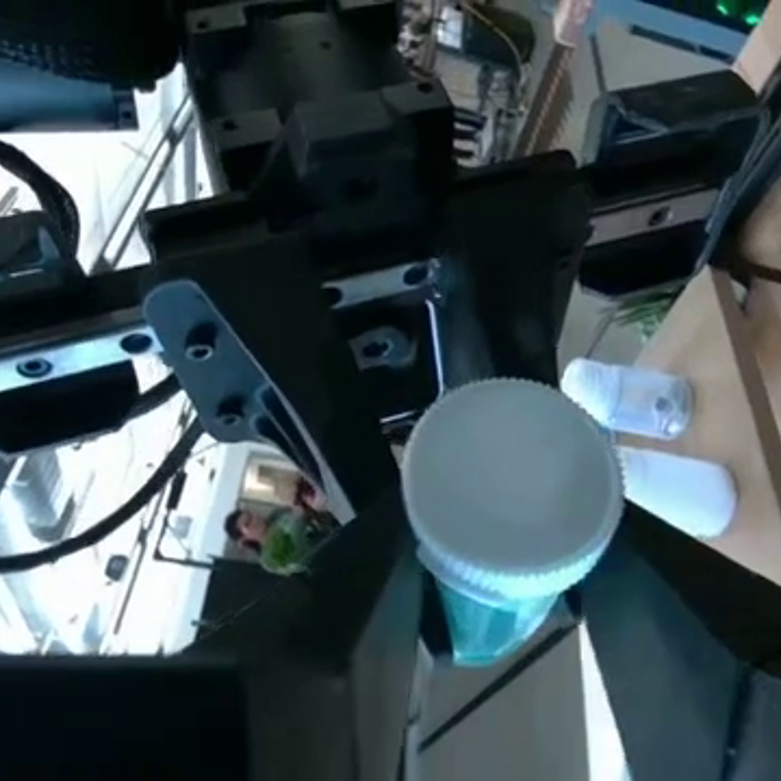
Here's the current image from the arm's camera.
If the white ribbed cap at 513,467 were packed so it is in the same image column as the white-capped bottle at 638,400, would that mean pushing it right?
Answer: Yes.
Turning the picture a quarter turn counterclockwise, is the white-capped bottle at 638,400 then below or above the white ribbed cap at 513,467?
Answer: Above.
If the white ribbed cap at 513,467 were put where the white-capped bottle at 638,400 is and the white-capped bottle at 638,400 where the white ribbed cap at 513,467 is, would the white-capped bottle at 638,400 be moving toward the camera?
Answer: Yes.
